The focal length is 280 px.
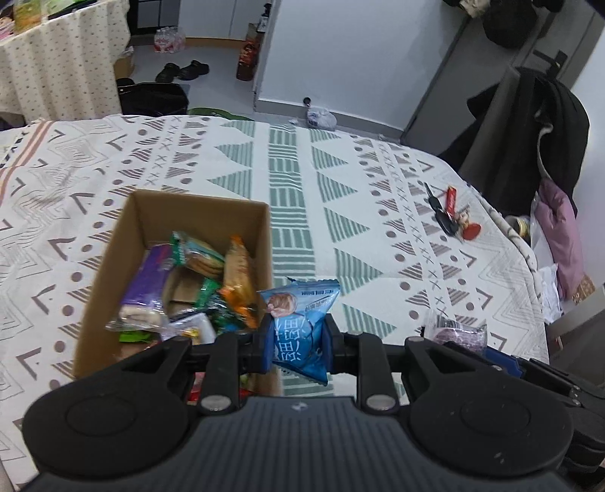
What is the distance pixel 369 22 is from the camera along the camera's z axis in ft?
3.38

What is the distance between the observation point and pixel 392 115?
1537 mm

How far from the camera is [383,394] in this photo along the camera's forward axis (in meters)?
0.06

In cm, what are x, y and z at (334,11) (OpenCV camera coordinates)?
(17.8, -116.8, 98.5)

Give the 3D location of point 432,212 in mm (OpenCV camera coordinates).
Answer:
(270, -80, 518)

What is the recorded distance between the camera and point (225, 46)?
2.01m

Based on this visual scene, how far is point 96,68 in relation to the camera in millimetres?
524

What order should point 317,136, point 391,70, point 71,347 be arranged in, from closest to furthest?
point 71,347 → point 317,136 → point 391,70

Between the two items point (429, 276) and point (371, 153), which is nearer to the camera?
point (429, 276)

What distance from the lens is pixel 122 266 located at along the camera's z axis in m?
0.25

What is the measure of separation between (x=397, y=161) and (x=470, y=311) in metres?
0.36

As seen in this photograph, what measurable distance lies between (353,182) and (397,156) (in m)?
0.18

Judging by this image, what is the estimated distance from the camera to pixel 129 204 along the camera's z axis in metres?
0.26

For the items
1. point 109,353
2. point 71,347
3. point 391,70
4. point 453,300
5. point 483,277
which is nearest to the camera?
point 109,353

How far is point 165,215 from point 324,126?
4.301 feet

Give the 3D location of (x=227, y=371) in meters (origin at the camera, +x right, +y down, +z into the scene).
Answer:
(-0.020, 0.034, 0.073)

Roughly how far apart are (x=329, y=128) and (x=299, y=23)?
0.60 metres

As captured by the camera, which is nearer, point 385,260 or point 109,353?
point 109,353

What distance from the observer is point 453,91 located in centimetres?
115.8

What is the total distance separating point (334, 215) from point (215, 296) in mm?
241

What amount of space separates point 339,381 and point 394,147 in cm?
54.3

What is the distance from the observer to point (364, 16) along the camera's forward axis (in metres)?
1.00
